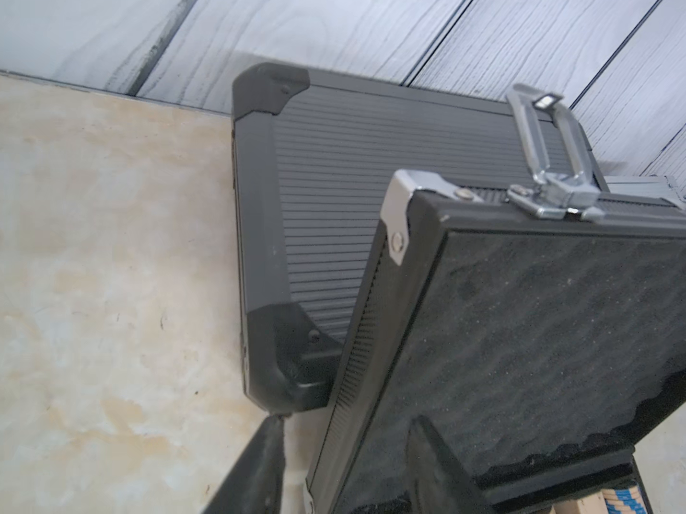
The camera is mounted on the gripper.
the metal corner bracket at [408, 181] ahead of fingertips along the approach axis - 32 millimetres
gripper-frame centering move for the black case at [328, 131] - Left 4 millimetres; up 53 millimetres
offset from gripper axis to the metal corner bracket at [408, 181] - Right 22 millimetres; up 58 millimetres
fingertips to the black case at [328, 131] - 154 millimetres
